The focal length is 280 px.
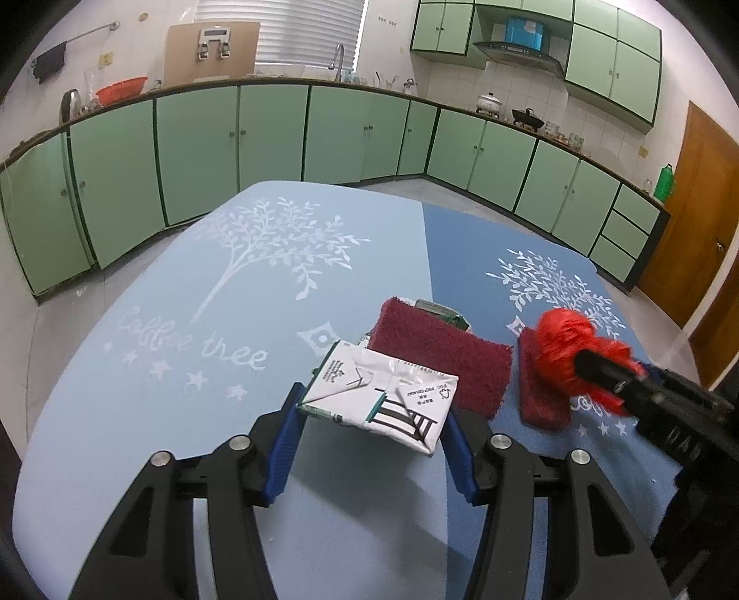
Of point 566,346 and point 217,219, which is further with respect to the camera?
point 217,219

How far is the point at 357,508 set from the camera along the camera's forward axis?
10.9cm

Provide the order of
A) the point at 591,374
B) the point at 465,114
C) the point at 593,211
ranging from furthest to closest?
the point at 465,114 → the point at 593,211 → the point at 591,374

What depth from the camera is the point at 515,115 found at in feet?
5.62

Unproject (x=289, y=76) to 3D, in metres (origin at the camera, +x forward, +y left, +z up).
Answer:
(1.128, 0.453, 1.341)

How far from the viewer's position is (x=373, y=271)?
0.25 m

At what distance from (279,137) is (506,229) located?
4.718ft

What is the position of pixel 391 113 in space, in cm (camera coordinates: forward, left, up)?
(170.4, -16.0, 147.9)

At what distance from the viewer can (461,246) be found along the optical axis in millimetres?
315

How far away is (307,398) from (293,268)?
0.16 m

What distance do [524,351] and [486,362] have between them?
7.0cm

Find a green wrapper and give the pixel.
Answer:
(439, 311)

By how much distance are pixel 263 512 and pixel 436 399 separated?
9.4 cm

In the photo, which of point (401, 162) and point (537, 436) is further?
point (401, 162)

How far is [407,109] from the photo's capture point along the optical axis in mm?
1763

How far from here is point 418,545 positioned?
0.10m

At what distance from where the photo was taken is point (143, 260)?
102.3 cm

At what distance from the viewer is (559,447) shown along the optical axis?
5.50 inches

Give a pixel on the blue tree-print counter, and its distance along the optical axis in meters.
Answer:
[258, 295], 0.205 meters
